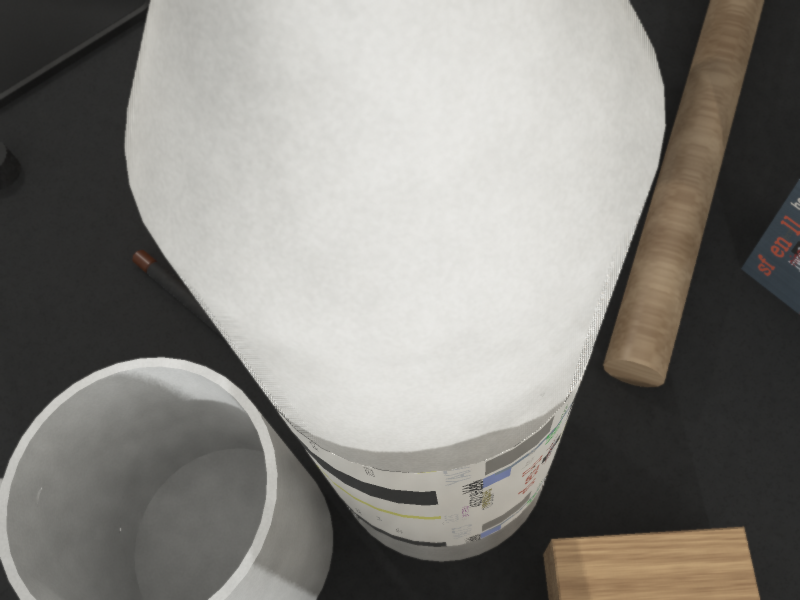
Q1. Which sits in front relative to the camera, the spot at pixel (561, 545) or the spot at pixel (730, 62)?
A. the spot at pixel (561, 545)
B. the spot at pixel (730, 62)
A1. A

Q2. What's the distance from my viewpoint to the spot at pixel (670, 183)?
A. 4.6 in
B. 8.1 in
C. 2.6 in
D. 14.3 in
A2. D

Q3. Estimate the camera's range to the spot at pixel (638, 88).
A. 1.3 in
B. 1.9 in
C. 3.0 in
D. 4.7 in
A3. D

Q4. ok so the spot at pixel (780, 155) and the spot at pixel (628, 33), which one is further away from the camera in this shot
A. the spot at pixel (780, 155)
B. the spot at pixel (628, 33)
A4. A

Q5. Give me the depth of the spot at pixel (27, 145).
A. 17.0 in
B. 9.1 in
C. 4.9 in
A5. A

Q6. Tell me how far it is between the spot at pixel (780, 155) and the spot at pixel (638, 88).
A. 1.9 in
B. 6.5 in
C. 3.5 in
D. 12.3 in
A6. D

